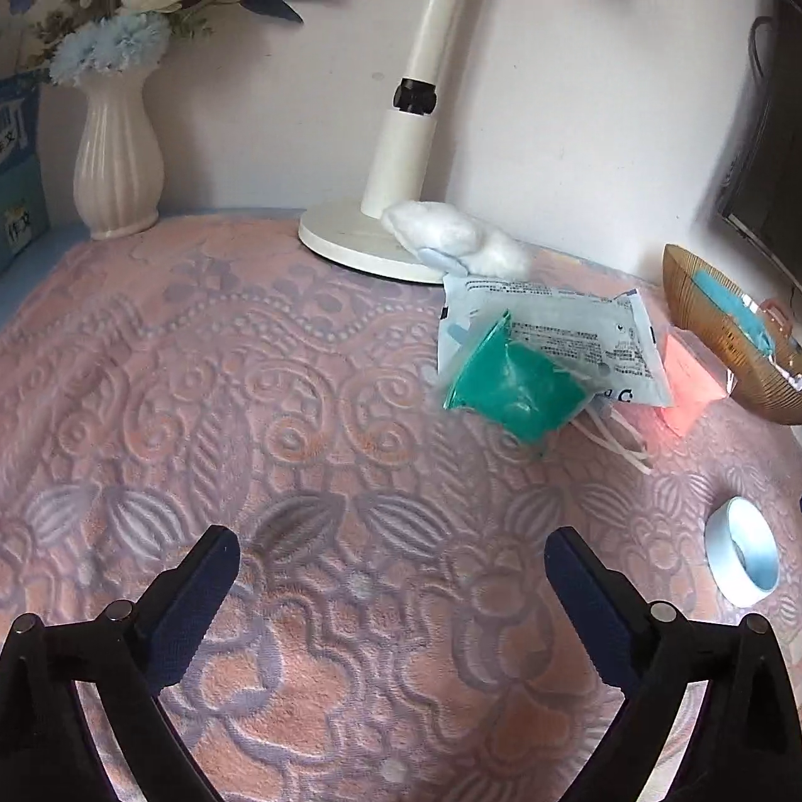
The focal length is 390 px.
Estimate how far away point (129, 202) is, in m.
0.24
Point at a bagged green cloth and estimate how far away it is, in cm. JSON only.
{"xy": [506, 382], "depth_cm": 16.2}
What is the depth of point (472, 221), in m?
0.20
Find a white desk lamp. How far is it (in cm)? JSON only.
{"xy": [345, 234], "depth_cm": 25.2}
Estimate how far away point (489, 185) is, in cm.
35.0
